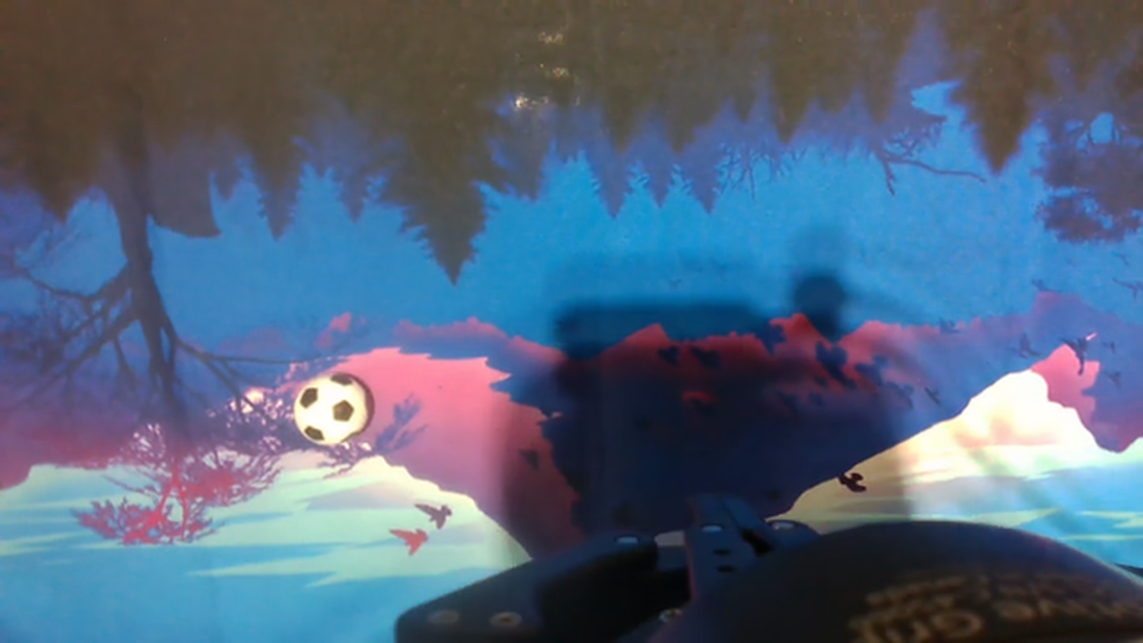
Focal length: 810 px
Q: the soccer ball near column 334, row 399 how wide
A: Best guess: 0.037 meters.
